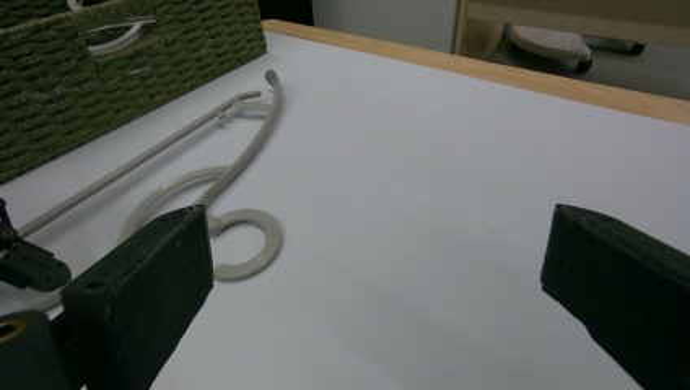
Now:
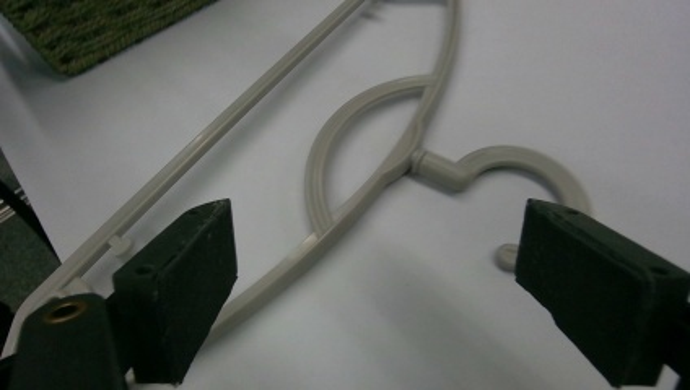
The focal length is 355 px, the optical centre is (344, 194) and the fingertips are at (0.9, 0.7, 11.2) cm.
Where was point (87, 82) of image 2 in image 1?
[4, 190]
